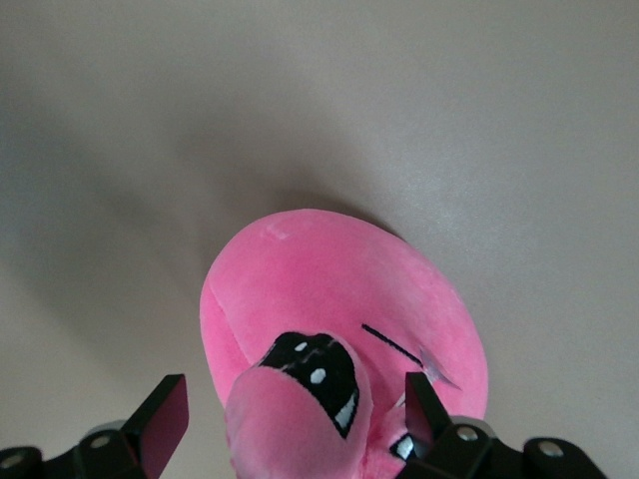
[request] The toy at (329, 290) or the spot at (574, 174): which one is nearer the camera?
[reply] The toy at (329, 290).
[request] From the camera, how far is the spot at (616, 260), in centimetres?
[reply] 27.3 cm.
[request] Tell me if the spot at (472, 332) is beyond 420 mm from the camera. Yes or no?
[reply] No.
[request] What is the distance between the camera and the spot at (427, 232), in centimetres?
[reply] 28.3 cm.
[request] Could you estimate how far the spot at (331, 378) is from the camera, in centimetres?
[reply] 13.0 cm.
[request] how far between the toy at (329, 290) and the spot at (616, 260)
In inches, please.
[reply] 8.9 in.
